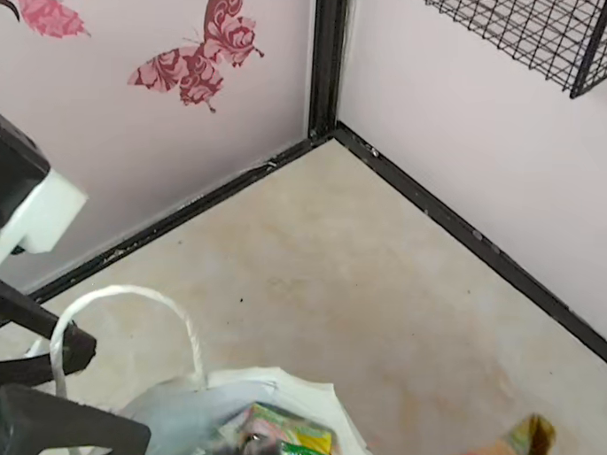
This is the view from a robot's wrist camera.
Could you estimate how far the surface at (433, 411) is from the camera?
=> About 61.3 cm
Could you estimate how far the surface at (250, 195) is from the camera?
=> About 77.8 cm
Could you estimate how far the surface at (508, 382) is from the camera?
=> About 63.7 cm
